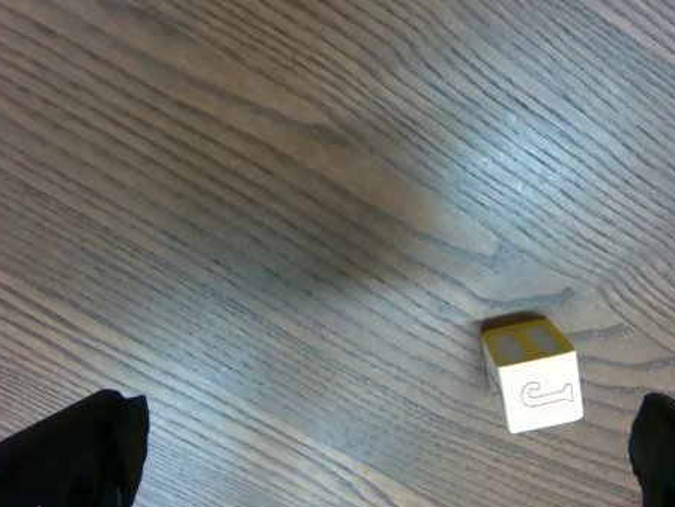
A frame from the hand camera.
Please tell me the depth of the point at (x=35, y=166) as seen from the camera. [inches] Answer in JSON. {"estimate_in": 7.7}
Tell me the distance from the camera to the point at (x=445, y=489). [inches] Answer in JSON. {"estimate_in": 9.1}
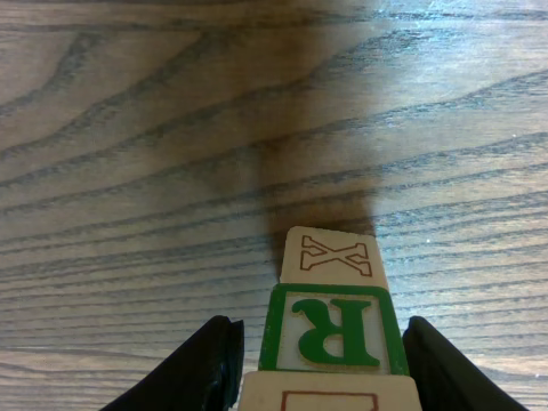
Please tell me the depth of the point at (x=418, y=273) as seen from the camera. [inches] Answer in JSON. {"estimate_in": 5.0}
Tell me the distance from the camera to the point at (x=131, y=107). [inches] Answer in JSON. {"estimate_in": 4.4}
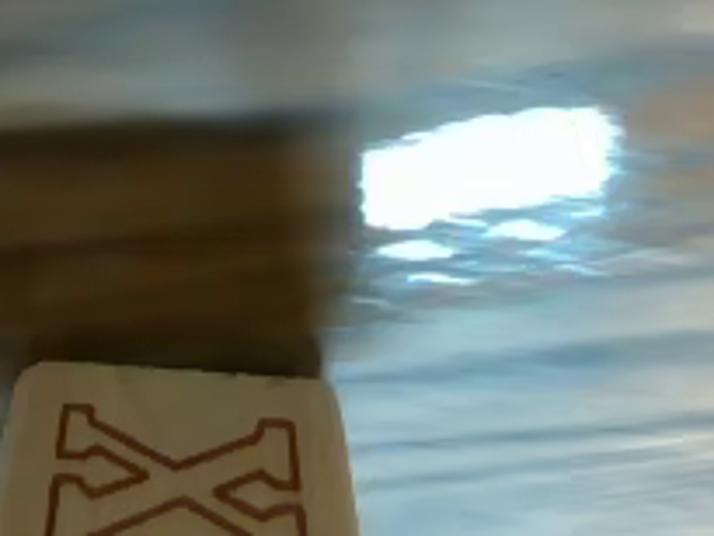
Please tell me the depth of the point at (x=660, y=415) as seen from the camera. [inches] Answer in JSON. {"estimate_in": 4.5}
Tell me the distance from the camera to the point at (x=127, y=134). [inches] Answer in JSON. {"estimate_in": 3.5}
